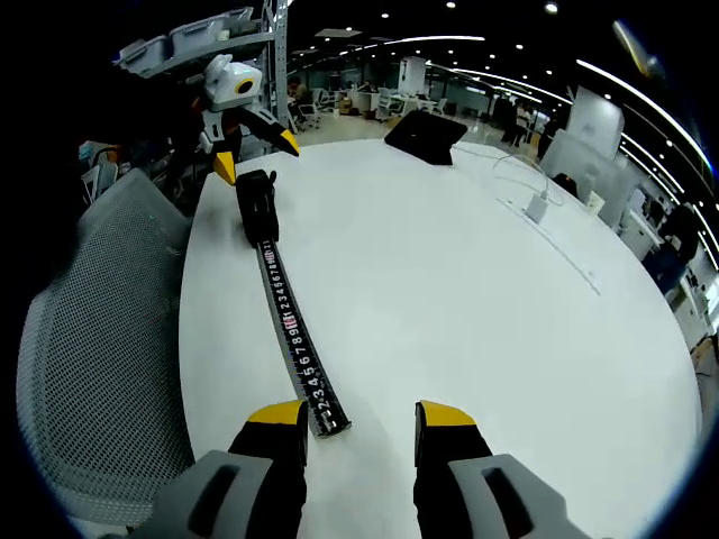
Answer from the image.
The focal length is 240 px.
**Point to any case, then give the depth in meters.**
(255, 201), 0.260 m

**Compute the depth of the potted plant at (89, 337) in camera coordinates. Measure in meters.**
Can't see any potted plant.

